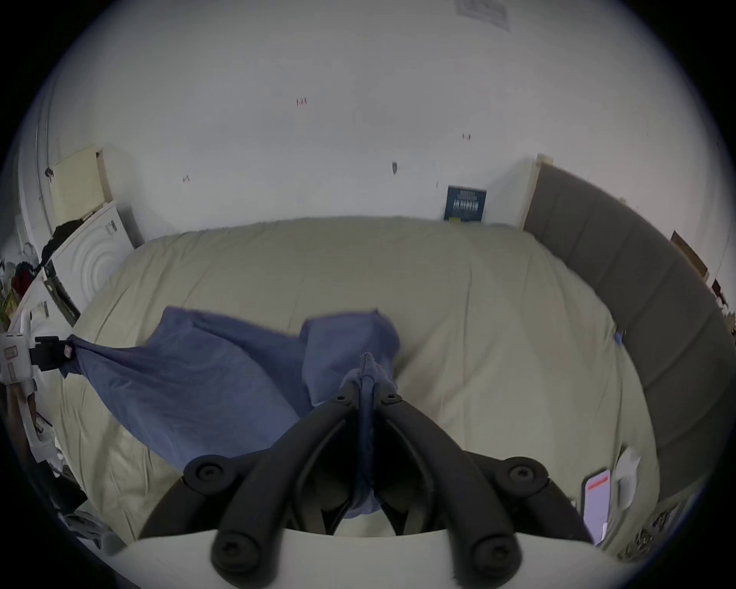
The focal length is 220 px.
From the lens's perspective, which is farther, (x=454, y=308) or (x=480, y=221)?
(x=480, y=221)

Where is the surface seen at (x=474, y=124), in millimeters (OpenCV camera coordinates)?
(397, -635, 585)

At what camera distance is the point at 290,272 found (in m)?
0.523

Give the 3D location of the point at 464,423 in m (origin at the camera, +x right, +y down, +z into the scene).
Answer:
(0.134, 0.180, 0.251)

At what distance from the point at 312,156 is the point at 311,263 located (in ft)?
1.555

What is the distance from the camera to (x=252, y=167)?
71.2 centimetres

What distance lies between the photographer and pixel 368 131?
25.32 inches

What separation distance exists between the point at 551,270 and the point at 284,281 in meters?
0.734

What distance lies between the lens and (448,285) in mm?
468

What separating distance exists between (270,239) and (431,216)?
638mm

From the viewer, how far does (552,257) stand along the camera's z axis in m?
0.532

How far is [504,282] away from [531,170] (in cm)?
63.8

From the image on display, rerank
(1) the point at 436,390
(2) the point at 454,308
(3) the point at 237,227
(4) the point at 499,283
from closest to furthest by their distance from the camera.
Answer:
1. (1) the point at 436,390
2. (2) the point at 454,308
3. (4) the point at 499,283
4. (3) the point at 237,227

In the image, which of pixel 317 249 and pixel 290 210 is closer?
pixel 317 249

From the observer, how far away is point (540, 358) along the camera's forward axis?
30.7cm

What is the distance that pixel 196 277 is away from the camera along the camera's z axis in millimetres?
518

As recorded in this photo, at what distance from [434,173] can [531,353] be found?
716mm

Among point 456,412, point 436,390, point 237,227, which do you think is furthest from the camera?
point 237,227

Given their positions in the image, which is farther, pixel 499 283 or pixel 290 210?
pixel 290 210

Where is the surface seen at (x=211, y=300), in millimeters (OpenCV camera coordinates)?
(-387, 13, 446)

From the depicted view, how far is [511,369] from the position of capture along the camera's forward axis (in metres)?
0.302

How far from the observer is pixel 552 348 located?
31.6 centimetres

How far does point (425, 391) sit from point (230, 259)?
64.1cm
